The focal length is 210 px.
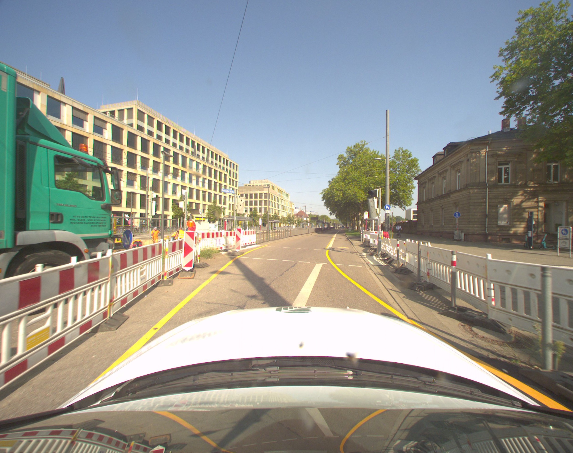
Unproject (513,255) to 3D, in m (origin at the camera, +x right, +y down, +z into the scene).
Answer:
(13.48, 1.79, 12.97)

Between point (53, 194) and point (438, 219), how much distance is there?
34.3 meters

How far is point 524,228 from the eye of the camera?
1983 cm

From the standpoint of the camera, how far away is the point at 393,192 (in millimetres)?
43922

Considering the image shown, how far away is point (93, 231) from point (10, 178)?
157 centimetres

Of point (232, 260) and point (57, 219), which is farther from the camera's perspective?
point (232, 260)

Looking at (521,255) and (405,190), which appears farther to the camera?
(405,190)

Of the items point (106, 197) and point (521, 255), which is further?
point (521, 255)

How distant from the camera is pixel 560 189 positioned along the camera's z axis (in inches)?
757

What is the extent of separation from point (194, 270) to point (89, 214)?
276 centimetres

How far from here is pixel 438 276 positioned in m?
5.11

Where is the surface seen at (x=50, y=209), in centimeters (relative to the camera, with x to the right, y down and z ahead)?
(-409, -27, 365)

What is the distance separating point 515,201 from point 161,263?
28.6m

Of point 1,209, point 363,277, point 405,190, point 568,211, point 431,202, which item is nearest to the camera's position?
point 1,209

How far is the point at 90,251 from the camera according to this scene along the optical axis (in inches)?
171

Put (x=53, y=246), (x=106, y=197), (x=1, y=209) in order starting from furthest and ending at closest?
(x=106, y=197) > (x=53, y=246) > (x=1, y=209)

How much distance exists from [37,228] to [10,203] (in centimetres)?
59

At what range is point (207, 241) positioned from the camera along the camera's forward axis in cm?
969

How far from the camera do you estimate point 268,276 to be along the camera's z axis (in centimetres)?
683

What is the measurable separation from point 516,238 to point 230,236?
84.6ft

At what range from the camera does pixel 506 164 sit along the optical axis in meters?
23.0

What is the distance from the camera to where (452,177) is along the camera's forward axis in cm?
2509

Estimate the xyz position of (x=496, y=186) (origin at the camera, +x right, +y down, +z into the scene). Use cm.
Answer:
(1949, -358, 2032)
